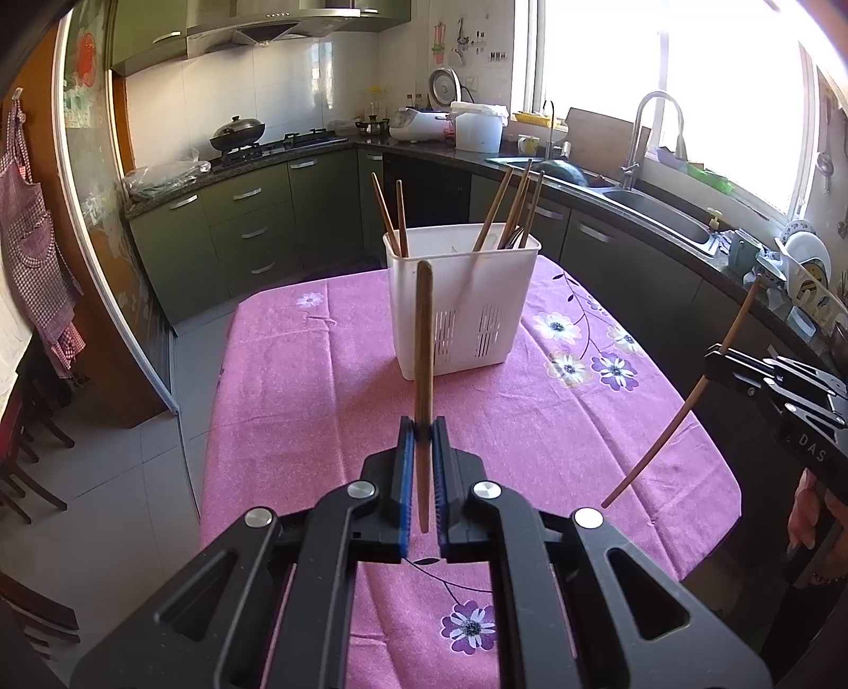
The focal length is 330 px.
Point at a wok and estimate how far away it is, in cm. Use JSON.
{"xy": [239, 130], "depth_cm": 119.3}
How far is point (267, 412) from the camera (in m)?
0.329
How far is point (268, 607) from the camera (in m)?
0.046
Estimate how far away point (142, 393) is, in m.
0.979
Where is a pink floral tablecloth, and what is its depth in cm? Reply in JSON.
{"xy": [329, 371], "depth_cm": 37.6}
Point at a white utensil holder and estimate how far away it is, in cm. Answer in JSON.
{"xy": [461, 308], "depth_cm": 30.8}
